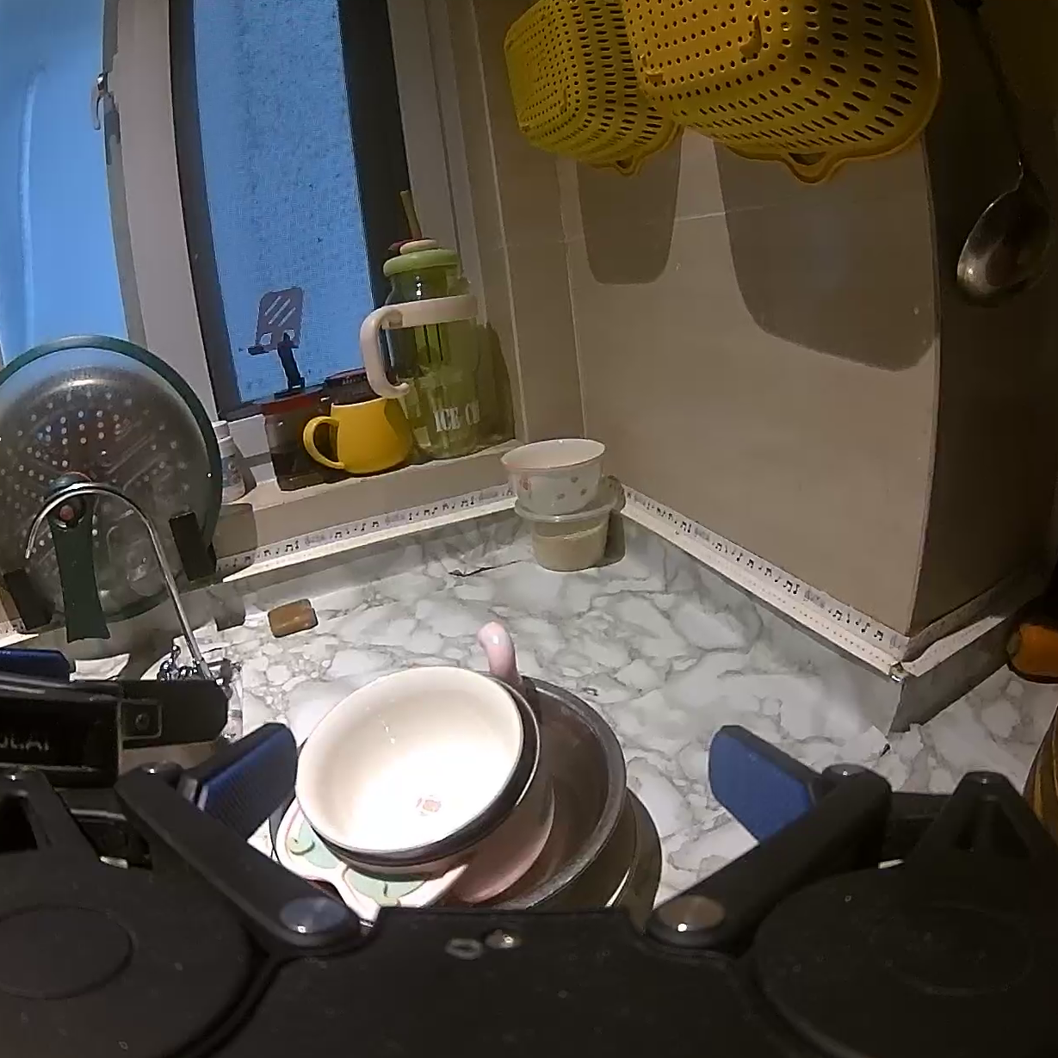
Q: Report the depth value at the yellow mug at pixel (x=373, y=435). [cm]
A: Measured from the camera, the yellow mug at pixel (x=373, y=435) is 68.6 cm away.
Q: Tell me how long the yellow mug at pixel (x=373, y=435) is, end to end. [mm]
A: The object referred to as the yellow mug at pixel (x=373, y=435) is roughly 121 mm long.
